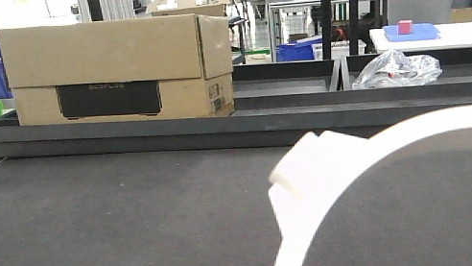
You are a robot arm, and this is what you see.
Question: The similar white curved strip is staying where it is; to get the box near [152, 67] there, must it go farther from the camera or closer to it?
Answer: closer

Question: With the gripper camera view in mind, would the box near [152, 67] be wider than 100 millimeters?
Answer: yes

Question: To put the box near [152, 67] where the similar white curved strip is, should it go right or left in the photo?
Answer: right

Question: Vertically in the frame, which direction is the similar white curved strip from the box near [152, 67]: down or up?
Answer: down

